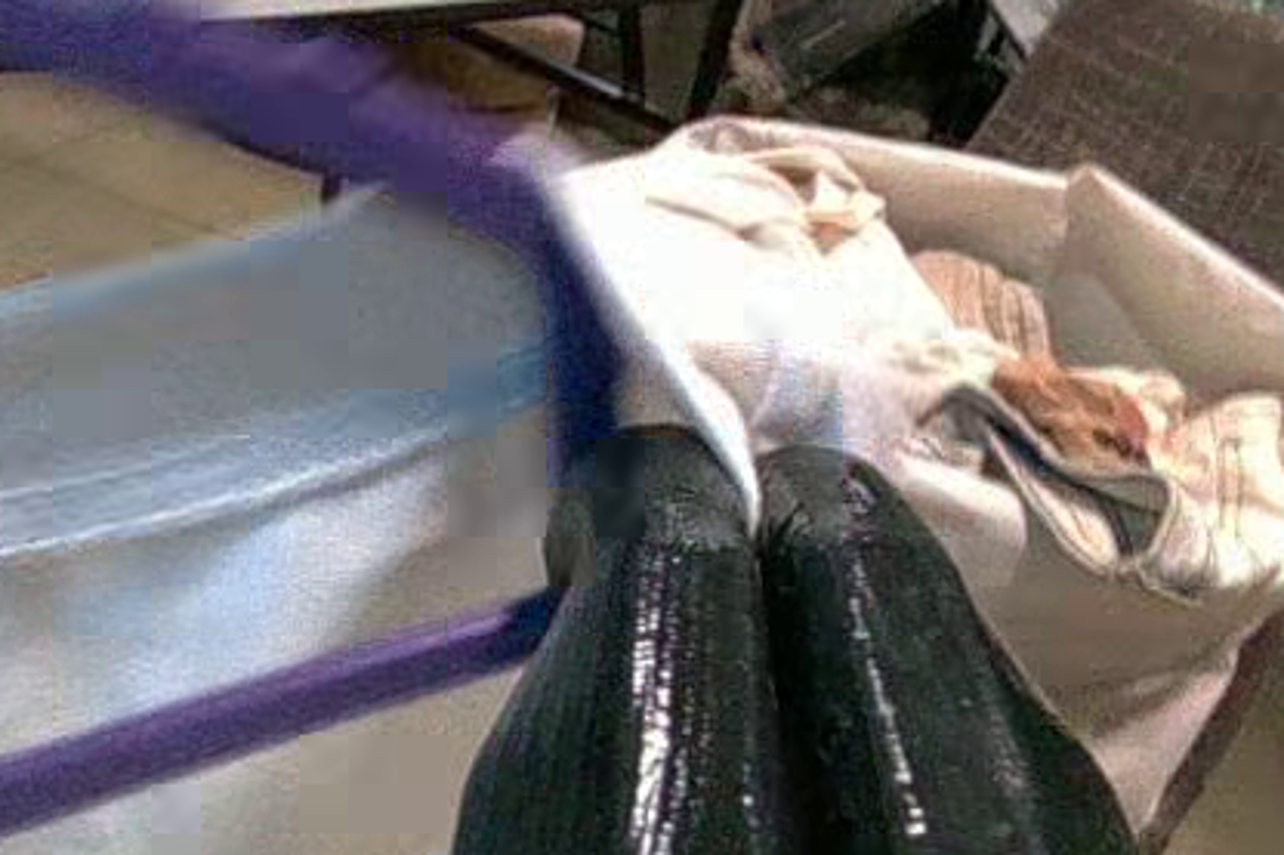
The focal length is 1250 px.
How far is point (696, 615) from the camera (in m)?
0.07
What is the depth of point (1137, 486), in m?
0.51
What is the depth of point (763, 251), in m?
0.61
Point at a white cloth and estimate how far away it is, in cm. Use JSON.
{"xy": [757, 242], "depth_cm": 61.3}
